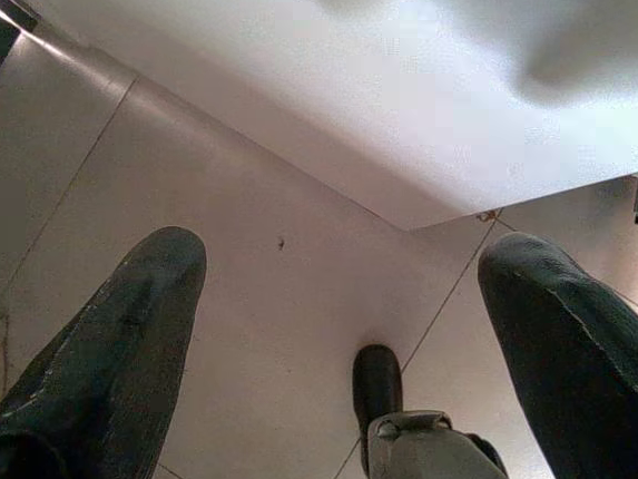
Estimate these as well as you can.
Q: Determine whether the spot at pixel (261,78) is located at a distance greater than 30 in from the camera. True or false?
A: False
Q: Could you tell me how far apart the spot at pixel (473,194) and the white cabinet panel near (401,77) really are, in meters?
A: 0.131
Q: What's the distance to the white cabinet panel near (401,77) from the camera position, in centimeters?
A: 19.1
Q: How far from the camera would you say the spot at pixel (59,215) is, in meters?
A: 0.700
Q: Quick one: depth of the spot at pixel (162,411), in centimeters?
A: 8.0
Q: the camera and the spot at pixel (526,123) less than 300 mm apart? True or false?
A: True
